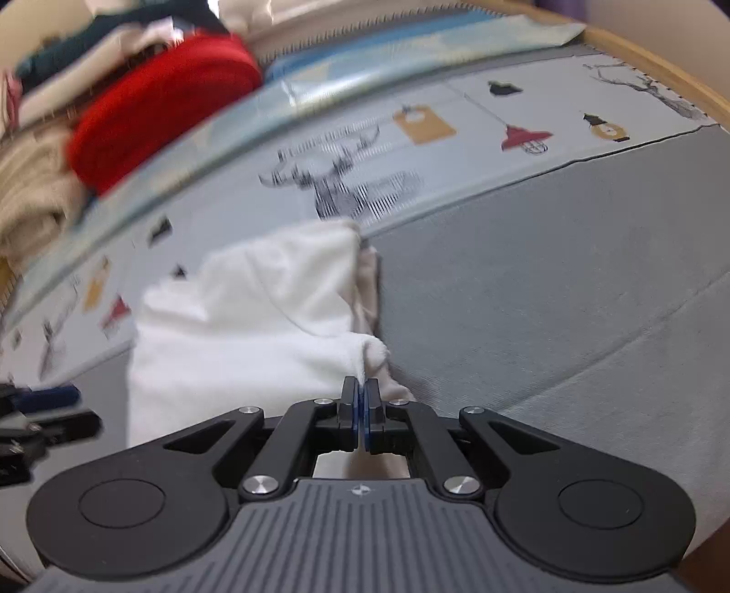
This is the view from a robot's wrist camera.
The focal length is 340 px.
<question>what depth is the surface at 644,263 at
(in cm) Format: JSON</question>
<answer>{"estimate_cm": 22.7}</answer>
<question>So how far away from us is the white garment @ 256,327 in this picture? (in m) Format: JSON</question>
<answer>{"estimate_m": 0.220}</answer>
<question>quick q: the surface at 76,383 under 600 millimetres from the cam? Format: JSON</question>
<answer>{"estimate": true}</answer>
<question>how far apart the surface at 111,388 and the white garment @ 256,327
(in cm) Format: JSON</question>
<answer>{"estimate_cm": 28.9}</answer>
